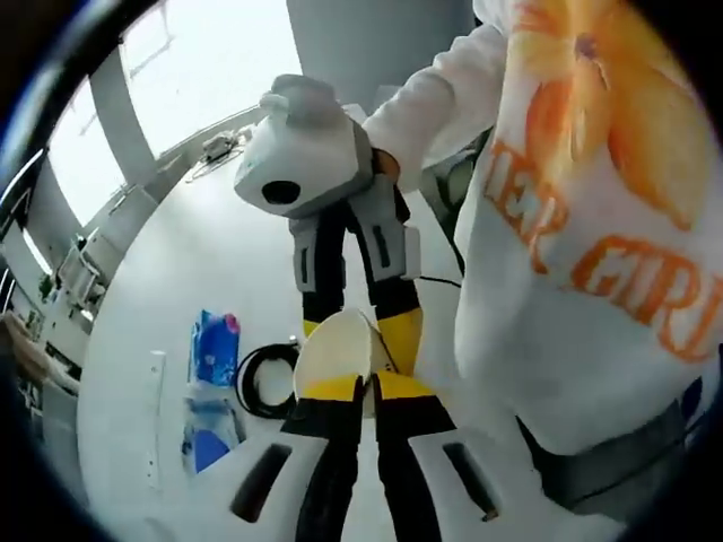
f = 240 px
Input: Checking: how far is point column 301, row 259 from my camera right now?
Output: 6.9 in
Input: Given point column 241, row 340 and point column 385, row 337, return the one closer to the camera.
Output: Point column 385, row 337
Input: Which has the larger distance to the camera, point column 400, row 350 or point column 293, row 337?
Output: Point column 293, row 337
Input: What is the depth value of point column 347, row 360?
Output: 5.5 in
